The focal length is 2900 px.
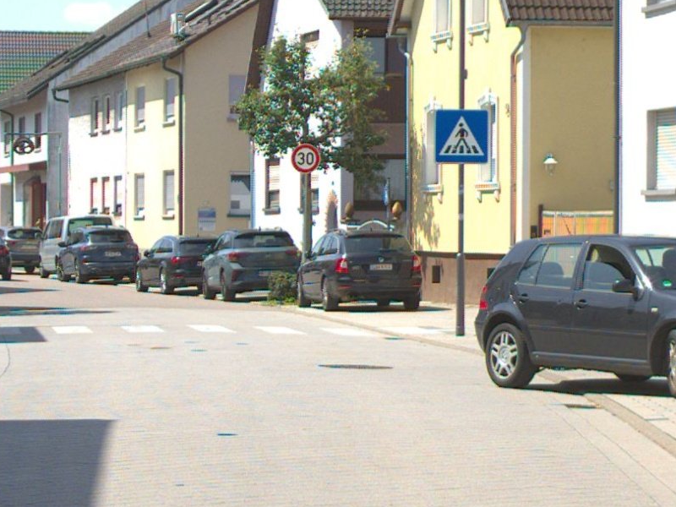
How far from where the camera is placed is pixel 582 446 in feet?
66.3

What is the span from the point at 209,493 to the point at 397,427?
18.7ft

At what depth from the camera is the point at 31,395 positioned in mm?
25357

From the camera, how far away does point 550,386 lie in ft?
91.8

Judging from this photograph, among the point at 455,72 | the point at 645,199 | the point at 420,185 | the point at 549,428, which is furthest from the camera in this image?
the point at 420,185

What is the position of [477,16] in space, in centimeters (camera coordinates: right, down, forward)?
(271, -458, 5646)

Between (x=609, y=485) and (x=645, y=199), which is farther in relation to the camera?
(x=645, y=199)

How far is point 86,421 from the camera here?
22.1 metres

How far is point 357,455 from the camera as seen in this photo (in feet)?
62.0

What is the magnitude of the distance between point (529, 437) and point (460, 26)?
37.0 m

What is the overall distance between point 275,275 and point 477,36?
27.0 ft

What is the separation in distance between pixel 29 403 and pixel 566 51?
29.0m

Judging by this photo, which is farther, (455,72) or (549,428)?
(455,72)

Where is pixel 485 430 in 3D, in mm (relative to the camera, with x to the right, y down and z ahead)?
(1106, 1315, 21709)

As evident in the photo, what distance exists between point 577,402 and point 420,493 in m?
9.24

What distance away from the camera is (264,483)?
1701 centimetres

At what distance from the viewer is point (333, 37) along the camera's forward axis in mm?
69335

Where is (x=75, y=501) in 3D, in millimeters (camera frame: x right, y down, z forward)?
(-1432, 1347, 15791)

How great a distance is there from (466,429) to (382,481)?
4229 mm

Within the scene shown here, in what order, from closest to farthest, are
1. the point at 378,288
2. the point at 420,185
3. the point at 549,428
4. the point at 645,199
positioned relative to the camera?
the point at 549,428 < the point at 645,199 < the point at 378,288 < the point at 420,185

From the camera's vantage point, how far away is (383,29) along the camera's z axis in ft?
221

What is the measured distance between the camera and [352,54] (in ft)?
220

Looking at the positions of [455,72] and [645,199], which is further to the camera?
[455,72]
